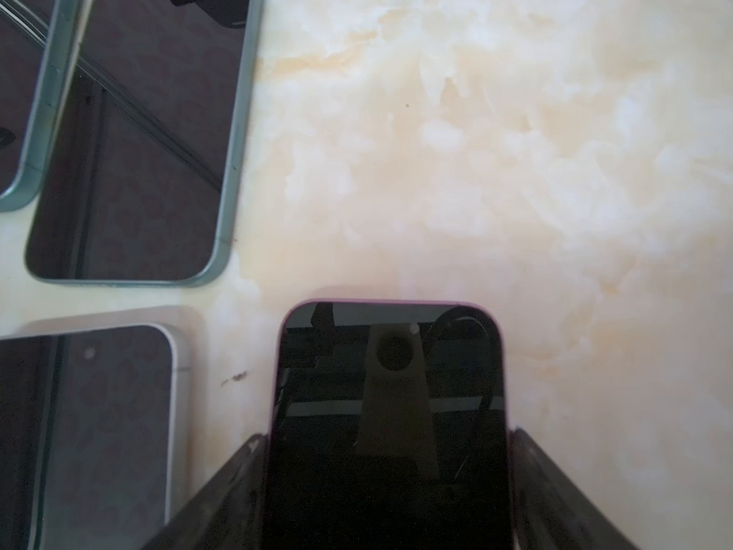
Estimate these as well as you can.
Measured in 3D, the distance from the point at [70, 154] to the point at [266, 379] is 111 mm.
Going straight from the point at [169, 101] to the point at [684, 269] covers 202 mm.
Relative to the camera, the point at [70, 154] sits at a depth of 124 mm.
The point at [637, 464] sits 91 mm from the camera.
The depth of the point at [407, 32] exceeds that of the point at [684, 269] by 33 mm.
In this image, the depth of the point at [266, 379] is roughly 106 mm.
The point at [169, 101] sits 125 mm from the camera.
